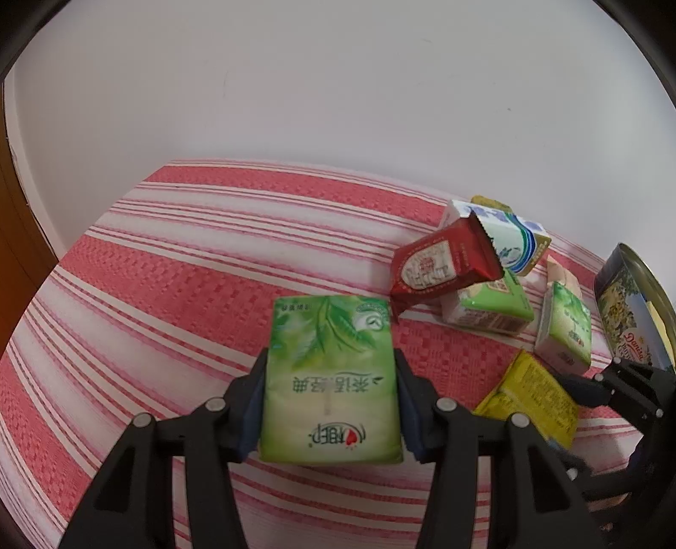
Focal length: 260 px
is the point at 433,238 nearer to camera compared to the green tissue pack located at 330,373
no
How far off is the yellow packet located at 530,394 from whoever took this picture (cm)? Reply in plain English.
The distance between the lens and the yellow packet located at 530,394 is 11cm.
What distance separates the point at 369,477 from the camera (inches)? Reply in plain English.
The distance from the camera to the point at 369,477 is 4in.
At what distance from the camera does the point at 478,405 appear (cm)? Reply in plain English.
In camera coordinates, the point at 478,405 has a depth of 12cm.
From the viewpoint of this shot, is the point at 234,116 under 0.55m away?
yes
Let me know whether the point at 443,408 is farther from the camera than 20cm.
no
